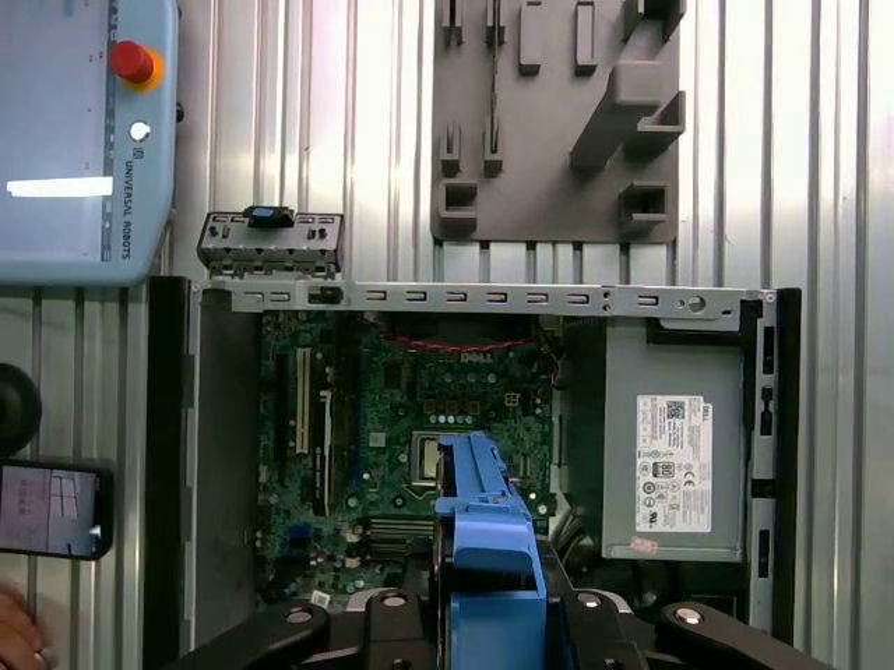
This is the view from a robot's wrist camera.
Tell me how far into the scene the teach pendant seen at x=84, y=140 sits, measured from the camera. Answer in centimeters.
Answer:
roughly 45.1 centimeters
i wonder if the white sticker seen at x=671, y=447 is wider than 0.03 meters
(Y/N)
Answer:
Y
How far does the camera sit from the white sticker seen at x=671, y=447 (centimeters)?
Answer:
roughly 31.2 centimeters
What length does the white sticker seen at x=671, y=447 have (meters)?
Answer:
roughly 0.078 meters
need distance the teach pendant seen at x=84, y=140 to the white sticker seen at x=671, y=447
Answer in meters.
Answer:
roughly 0.502 meters
